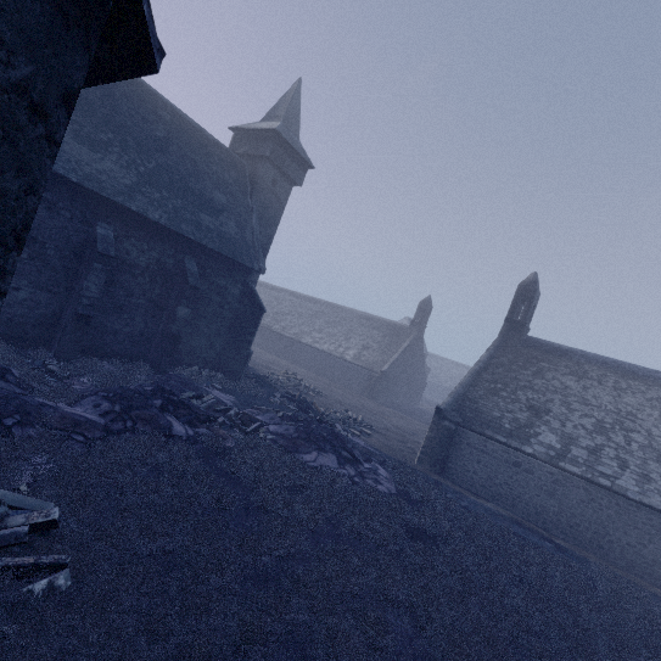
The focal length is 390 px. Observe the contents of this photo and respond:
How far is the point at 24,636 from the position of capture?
4358 mm

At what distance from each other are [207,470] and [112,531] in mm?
4271

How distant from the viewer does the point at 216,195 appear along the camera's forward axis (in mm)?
21616

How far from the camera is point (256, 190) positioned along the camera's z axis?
24.5m

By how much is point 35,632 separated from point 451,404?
19149 millimetres

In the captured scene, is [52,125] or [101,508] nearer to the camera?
[52,125]

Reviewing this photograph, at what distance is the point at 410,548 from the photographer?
10164mm

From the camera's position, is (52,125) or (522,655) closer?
(52,125)

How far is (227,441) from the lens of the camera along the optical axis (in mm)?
13577

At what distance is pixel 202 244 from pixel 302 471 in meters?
12.3

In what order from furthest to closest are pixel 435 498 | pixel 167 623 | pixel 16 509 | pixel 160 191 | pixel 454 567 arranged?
1. pixel 160 191
2. pixel 435 498
3. pixel 454 567
4. pixel 16 509
5. pixel 167 623

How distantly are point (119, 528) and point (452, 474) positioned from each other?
17.0 metres

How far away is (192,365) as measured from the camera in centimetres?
2151

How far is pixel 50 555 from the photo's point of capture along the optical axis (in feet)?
18.0

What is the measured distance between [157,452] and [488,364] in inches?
759

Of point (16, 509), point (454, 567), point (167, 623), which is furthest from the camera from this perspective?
point (454, 567)

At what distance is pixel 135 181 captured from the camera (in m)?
17.1

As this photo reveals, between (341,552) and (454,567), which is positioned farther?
(454,567)

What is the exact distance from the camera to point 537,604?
379 inches

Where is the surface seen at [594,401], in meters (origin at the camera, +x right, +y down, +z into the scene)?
(13.52, 3.62, 20.35)

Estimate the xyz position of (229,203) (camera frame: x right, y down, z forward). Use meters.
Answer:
(-5.91, -7.34, 22.47)

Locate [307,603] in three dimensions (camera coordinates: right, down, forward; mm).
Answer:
(-421, 4771, 6777)

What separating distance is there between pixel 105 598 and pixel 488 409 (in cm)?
1909
